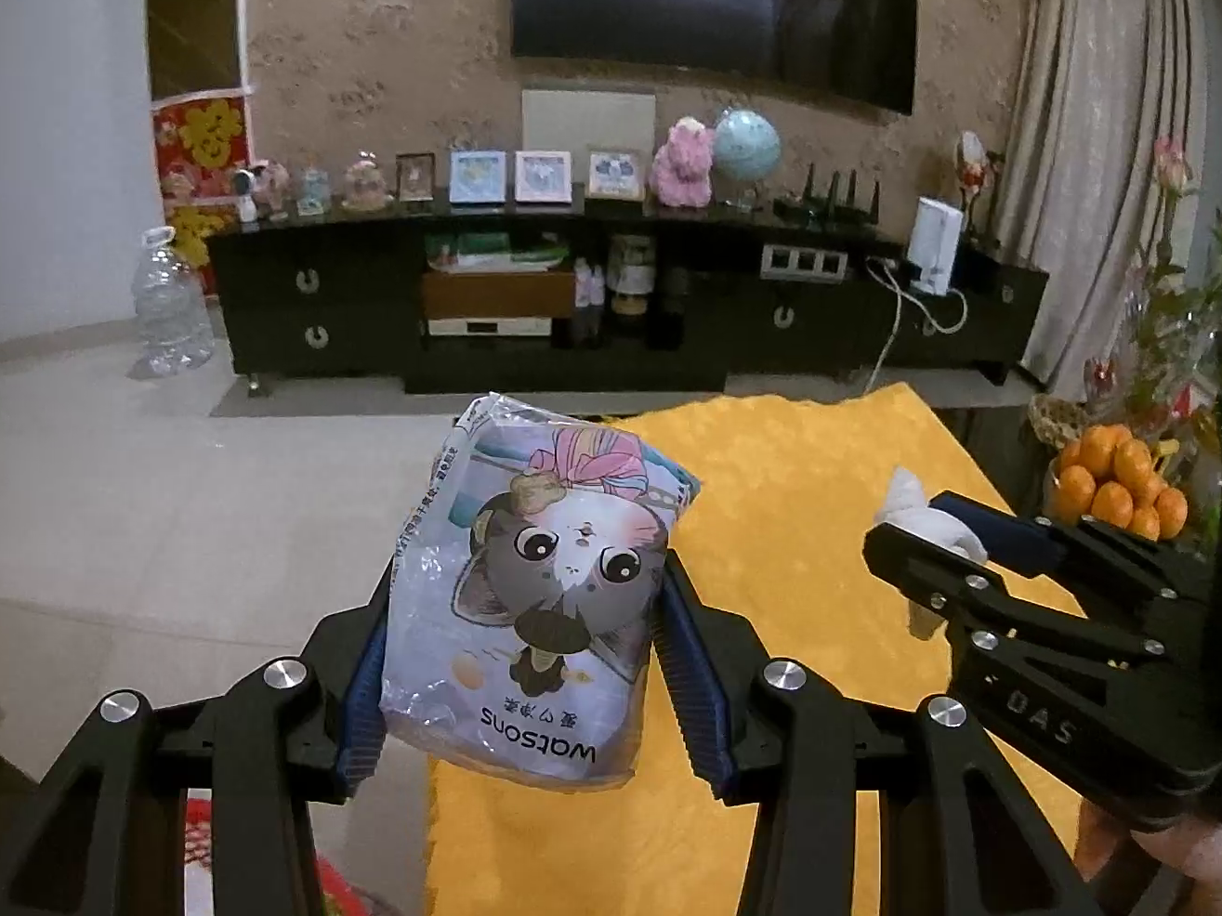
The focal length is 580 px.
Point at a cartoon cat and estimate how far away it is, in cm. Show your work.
Pixel: (568, 556)
Endpoints: (471, 541), (659, 582)
Apparent size = √((659 − 471)² + (582 − 541)²) = 192 px
Real size ≈ 3.7 cm
Depth = focal length × real size ÷ apparent size = 580 × 3.7 ÷ 192 = 11.2 cm
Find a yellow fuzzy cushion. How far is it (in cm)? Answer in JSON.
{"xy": [568, 905], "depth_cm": 21.3}
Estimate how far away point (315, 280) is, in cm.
120.0
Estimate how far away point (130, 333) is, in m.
1.685
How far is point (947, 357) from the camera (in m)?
1.295
